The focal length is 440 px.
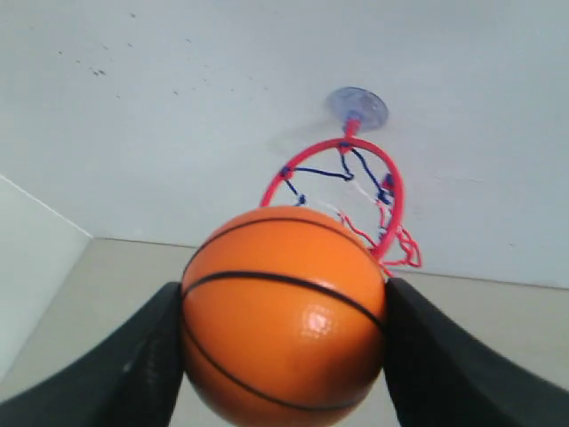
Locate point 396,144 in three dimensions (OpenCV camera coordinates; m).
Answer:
(0.080, -0.036, 0.309)

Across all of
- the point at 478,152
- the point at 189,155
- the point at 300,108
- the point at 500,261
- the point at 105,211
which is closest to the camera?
the point at 478,152

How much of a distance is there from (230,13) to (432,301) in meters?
0.33

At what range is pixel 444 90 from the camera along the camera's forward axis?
254 millimetres

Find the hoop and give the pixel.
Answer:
[338,190]

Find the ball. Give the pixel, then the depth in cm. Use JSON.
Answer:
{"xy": [283, 313], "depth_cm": 9.5}

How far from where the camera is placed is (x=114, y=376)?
0.07 metres

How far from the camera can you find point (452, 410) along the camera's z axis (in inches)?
2.97

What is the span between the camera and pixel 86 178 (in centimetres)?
63.2

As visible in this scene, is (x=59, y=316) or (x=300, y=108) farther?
(x=59, y=316)

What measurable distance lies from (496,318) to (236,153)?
0.28 meters

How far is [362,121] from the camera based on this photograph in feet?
0.99

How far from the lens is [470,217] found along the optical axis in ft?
1.14

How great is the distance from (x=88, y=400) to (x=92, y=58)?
0.36 metres

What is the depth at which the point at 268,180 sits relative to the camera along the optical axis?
0.42 metres

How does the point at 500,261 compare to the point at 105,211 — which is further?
the point at 105,211

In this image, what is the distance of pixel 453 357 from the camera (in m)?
0.08

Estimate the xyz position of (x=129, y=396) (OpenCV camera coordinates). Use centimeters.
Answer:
(-2.6, 3.4, 7.5)

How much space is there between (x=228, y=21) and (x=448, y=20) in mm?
130
